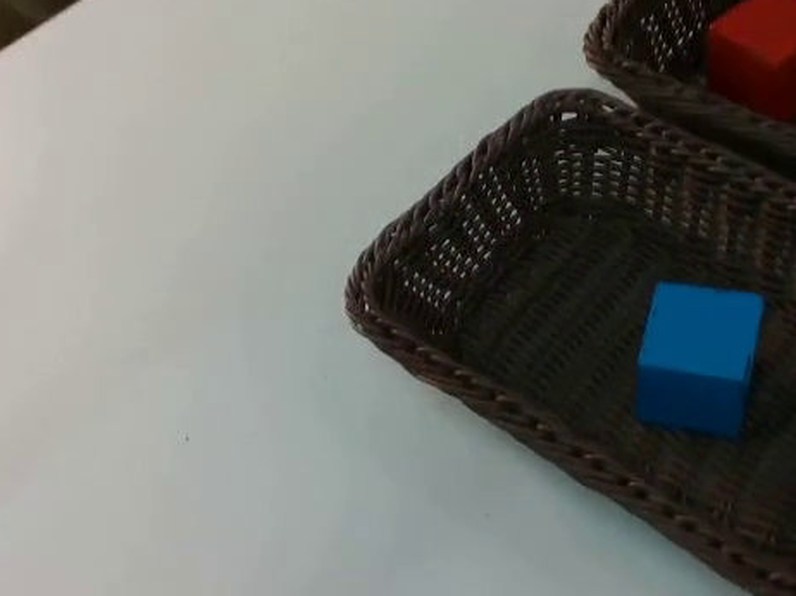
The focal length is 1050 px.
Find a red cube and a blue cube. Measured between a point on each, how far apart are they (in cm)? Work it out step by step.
Red cube: at (772, 45), depth ≈ 56.4 cm
Blue cube: at (696, 355), depth ≈ 46.9 cm
Offset across the image ≈ 18.1 cm
Depth offset = 56.4 - 46.9 = 9.5 cm
Straight-line distance = sqrt(offset across the image^2 + depth offset^2) = sqrt(18.1^2 + 9.5^2) = 20.4 cm
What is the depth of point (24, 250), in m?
0.63
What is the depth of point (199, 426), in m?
0.55
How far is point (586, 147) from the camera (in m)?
0.57
